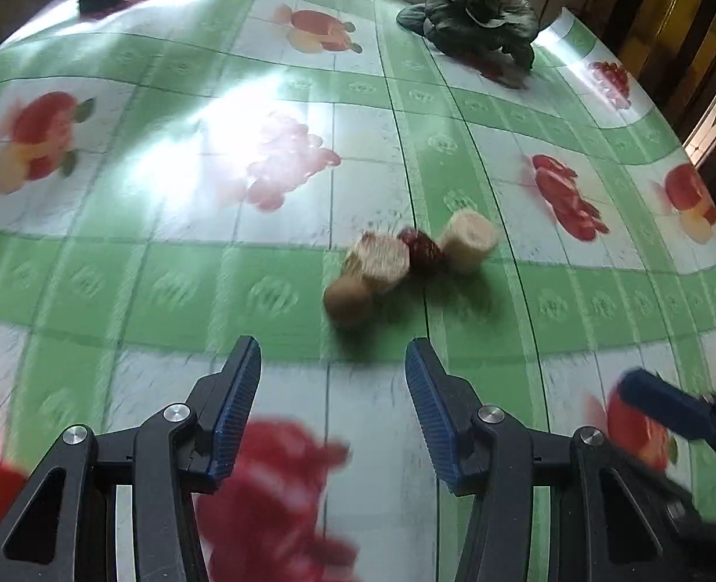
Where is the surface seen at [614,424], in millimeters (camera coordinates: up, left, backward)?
(-79, -148, -156)

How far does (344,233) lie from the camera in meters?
0.184

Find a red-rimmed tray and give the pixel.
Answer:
(3, 483)

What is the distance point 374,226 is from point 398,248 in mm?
33

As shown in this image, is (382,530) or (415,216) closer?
(382,530)

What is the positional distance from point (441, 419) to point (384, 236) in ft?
0.326

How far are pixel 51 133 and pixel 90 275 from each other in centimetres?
12.9

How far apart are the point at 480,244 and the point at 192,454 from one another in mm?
146

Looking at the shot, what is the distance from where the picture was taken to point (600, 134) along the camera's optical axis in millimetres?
315

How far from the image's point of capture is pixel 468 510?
12.8cm

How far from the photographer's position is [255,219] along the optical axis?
7.09 inches

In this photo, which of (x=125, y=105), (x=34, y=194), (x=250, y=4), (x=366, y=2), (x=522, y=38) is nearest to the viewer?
(x=34, y=194)

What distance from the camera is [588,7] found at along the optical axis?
83.0 centimetres

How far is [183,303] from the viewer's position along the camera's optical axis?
0.151 meters

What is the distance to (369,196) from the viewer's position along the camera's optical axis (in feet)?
0.657

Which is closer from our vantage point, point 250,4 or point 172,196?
point 172,196

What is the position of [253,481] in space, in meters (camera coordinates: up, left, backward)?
(-0.075, 0.039, -0.122)

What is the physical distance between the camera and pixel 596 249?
219 mm
